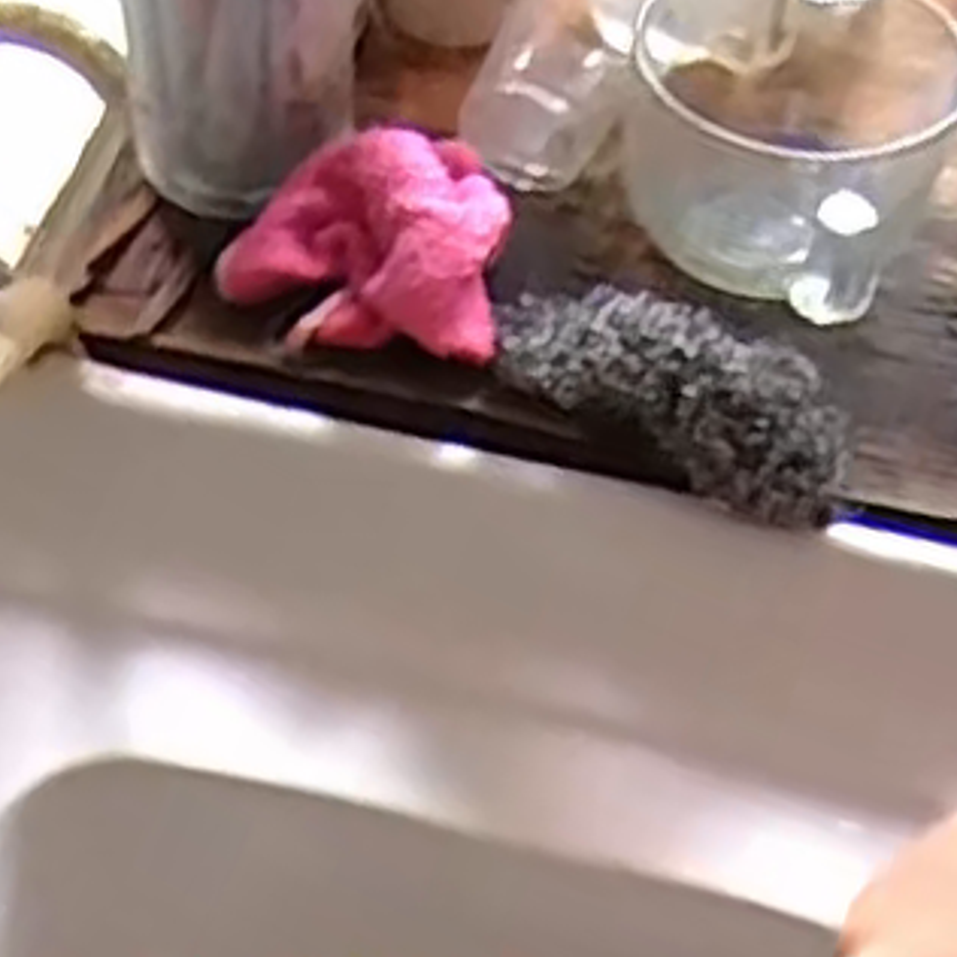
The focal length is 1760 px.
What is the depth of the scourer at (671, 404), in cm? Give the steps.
Endpoints: (497, 303), (845, 488)
Real size: about 11.6 cm
Size in pixels = sqrt((845 - 497)^2 + (488 - 303)^2) = 394 px
Distance = focal length * real size / size in pixels = 1760 * 11.6 / 394 = 51.8 cm
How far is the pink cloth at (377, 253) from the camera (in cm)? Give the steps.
Endpoints: (221, 253), (498, 251)
Real size: about 8.7 cm
Size in pixels = sqrt((498 - 221)^2 + (253 - 251)^2) = 277 px
Distance = focal length * real size / size in pixels = 1760 * 8.7 / 277 = 55.3 cm
